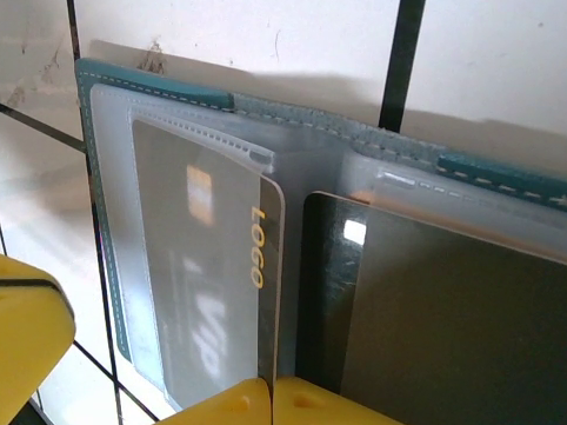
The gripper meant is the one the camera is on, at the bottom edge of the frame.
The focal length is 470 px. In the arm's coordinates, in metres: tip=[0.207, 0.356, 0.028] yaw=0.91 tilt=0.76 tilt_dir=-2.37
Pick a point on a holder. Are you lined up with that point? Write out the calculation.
Holder: at (162, 85)
Spot straight below the gripper: (322, 366)
Gap right in the picture ≈ -0.037 m
Gap up in the picture ≈ 0.060 m
Picture right, in the arm's axes = (cos(yaw), sin(yaw)) = (cos(0.91), sin(0.91)) = (0.614, 0.790)
Picture up, in the arm's axes = (-sin(yaw), cos(yaw)) = (-0.790, 0.614)
Move = gap right * picture right + gap up * picture up = -0.037 * (0.614, 0.790) + 0.060 * (-0.790, 0.614) = (-0.070, 0.008) m
Target = tip + move = (0.207, 0.356) + (-0.070, 0.008) = (0.137, 0.364) m
Distance to move = sqrt((-0.070)^2 + 0.008^2) = 0.070 m
Lined up (within 0.02 m)? 0.070 >= 0.02, so no
